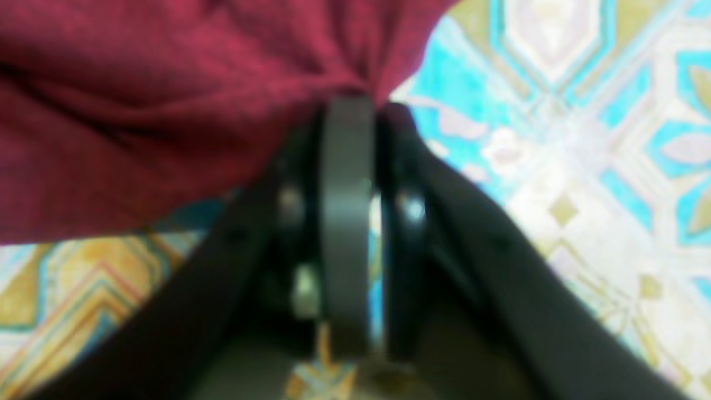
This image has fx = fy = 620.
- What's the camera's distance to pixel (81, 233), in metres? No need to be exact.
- about 0.15 metres
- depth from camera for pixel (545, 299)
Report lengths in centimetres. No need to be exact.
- about 7 centimetres
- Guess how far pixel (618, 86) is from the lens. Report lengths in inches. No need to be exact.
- about 7 inches
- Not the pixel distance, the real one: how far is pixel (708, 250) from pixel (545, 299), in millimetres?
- about 128 millimetres
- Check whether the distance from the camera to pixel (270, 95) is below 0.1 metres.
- no
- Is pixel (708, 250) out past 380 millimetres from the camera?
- no
